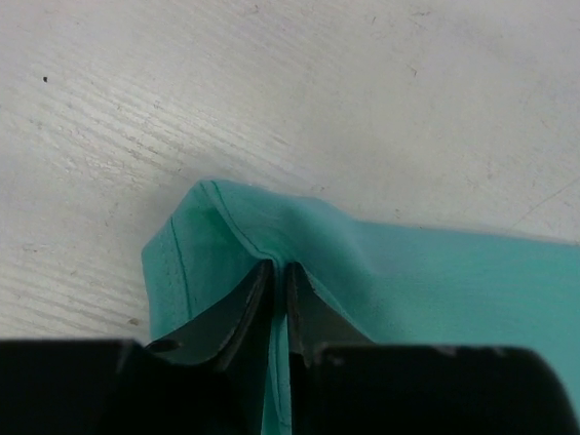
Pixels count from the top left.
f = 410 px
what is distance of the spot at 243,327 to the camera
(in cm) approximately 8.6 cm
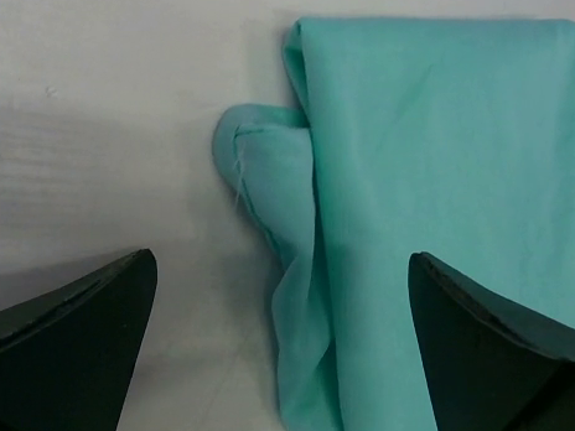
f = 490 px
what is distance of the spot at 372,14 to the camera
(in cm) approximately 20.8 cm
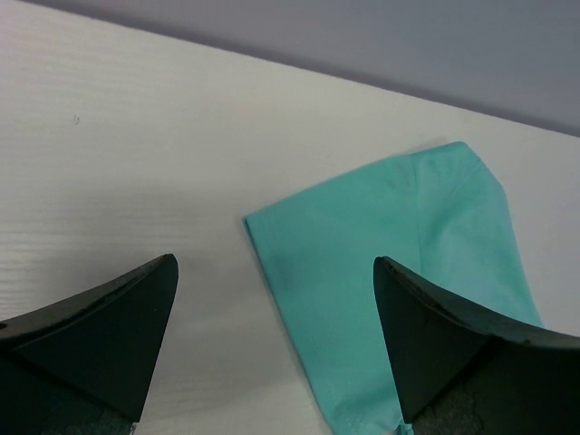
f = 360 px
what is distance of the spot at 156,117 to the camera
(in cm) approximately 19.2 cm
